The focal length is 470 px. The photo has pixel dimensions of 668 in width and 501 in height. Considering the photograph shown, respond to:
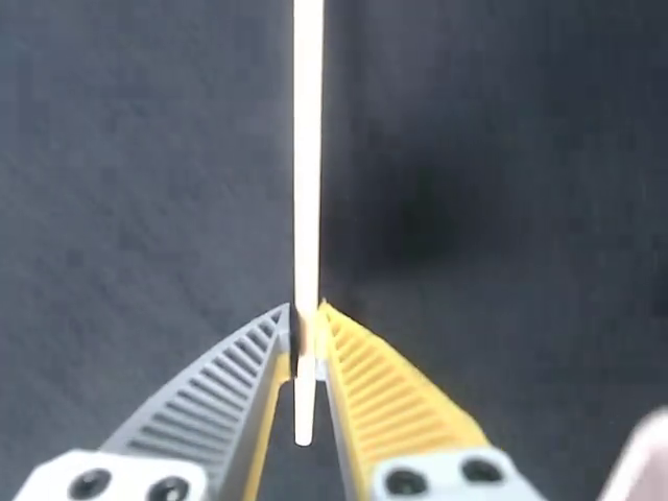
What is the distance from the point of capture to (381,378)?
0.098 metres

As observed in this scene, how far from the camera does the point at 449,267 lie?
146 millimetres

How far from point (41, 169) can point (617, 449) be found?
23.4 centimetres

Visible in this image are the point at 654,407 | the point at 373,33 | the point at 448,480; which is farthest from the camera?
the point at 654,407

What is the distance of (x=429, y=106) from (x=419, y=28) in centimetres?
1.9

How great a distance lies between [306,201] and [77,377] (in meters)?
0.114

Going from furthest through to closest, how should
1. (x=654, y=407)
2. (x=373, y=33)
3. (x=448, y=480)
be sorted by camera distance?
(x=654, y=407), (x=373, y=33), (x=448, y=480)

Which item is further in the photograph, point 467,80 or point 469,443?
point 467,80

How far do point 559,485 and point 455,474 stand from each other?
0.177m

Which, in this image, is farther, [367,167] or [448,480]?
[367,167]

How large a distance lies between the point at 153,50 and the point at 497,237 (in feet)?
0.348

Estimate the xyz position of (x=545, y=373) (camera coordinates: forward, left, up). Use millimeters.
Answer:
(172, -80, -46)

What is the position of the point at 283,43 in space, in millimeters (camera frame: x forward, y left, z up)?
(113, 9, 48)

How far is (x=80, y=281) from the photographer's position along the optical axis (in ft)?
0.480

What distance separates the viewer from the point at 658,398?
0.180 metres

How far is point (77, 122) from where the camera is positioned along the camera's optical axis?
0.399ft

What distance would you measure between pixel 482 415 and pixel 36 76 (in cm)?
18.2

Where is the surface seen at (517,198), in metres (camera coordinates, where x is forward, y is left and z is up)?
(0.135, -0.055, 0.013)

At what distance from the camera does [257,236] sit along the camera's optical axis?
0.457ft

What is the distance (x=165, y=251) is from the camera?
5.57 inches

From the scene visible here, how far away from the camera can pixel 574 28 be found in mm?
113

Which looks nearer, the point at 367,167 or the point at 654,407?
the point at 367,167

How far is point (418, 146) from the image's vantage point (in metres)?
0.126
